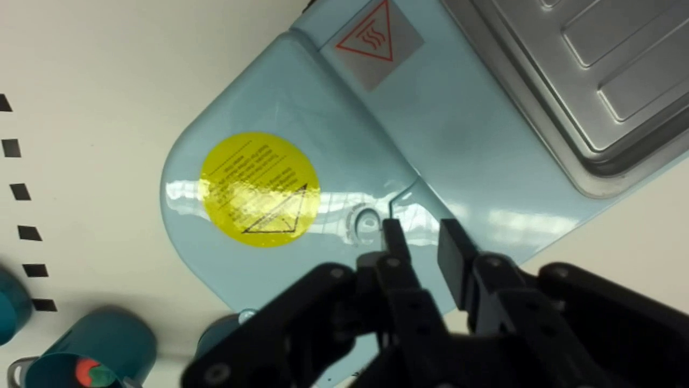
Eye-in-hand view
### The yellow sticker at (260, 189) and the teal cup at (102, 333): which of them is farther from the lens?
teal cup

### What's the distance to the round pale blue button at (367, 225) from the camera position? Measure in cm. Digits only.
21.4

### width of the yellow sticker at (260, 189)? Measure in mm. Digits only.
65

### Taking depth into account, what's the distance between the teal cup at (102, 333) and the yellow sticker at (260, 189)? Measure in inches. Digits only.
15.4

